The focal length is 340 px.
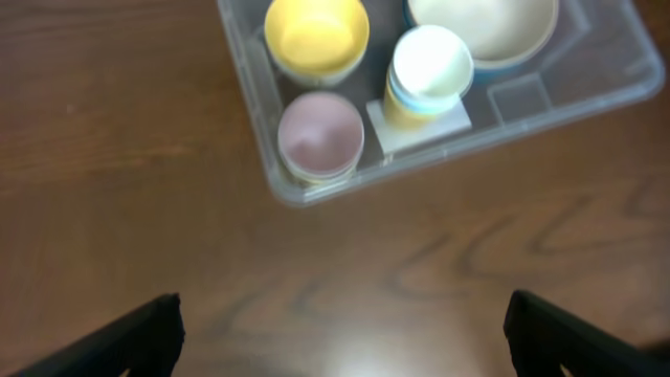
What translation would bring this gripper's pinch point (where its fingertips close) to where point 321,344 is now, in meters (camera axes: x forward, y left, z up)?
(0.305, 0.017, -0.149)

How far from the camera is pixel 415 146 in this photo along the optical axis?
0.44 metres

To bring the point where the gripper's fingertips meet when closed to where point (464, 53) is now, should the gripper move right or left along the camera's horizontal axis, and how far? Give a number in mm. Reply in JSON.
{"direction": "right", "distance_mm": 123}

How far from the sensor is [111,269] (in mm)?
404

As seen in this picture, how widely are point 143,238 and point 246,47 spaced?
0.857 feet

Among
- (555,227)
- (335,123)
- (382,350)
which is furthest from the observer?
(555,227)

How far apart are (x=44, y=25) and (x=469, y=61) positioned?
544 millimetres

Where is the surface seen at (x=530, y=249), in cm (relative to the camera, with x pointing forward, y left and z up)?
(42.7, -24.4, -7.6)

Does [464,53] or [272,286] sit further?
[272,286]

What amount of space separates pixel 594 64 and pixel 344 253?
367 mm

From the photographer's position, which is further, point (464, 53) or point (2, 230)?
point (2, 230)

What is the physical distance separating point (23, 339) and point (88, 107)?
28.6 cm

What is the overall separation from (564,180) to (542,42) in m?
0.19

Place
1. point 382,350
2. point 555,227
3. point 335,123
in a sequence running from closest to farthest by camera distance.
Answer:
point 335,123 → point 382,350 → point 555,227

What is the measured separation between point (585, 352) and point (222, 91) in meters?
0.46

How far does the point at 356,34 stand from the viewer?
1.369 feet

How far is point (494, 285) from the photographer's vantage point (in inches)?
16.45

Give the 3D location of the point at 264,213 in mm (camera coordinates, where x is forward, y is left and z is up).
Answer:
(423, 91, -30)

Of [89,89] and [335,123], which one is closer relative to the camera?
[335,123]

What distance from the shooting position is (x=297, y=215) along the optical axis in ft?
1.39

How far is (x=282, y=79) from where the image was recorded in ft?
1.49

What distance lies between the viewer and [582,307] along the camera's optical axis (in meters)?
0.42

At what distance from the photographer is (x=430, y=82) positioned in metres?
0.34

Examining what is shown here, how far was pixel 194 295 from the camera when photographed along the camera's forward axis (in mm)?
403

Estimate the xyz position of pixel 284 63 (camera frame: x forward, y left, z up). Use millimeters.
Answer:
(392, 62, 145)

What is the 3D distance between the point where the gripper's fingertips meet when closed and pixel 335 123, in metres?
0.24

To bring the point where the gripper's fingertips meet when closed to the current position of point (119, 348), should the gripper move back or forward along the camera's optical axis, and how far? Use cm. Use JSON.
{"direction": "back", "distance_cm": 2.6}
